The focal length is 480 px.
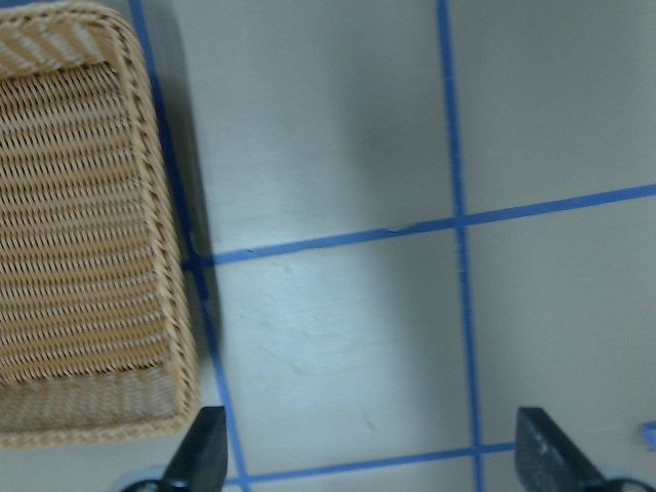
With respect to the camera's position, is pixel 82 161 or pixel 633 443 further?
pixel 633 443

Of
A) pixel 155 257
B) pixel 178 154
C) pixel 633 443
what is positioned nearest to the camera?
pixel 155 257

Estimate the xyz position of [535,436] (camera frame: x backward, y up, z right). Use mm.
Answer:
(-131, -52, 56)

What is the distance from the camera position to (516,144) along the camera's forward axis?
0.419 metres

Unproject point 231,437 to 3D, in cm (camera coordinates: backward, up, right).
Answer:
(-49.4, -19.7, -10.3)

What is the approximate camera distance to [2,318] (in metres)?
0.446

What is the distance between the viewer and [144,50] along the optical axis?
0.403m

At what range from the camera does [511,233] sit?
43.8 centimetres

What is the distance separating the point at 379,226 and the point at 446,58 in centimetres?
15.4

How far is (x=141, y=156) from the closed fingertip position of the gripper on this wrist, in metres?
0.288

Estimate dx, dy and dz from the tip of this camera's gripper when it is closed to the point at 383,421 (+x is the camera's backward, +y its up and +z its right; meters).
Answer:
(-0.327, -0.121, 0.042)

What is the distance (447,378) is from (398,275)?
0.120m

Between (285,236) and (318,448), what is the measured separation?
22.9 centimetres

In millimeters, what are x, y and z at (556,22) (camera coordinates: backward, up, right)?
(-394, 188, 187)

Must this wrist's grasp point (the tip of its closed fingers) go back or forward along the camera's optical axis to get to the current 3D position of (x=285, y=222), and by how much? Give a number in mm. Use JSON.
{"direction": "forward", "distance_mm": 278}

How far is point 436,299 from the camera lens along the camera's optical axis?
455 mm

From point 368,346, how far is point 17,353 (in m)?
0.338

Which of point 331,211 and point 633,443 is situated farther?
point 633,443

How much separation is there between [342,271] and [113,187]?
219 millimetres

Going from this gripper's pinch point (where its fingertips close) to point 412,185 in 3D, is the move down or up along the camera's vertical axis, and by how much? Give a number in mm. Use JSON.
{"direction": "up", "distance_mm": 114}

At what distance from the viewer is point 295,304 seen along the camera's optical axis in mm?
458

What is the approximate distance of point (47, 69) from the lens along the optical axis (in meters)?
0.391

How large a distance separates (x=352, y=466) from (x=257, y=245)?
0.843 feet

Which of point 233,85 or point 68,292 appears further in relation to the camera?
point 68,292

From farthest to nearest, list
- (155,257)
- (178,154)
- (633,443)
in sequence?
(633,443), (178,154), (155,257)

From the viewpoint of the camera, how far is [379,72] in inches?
15.96

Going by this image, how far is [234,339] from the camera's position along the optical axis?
0.467 m
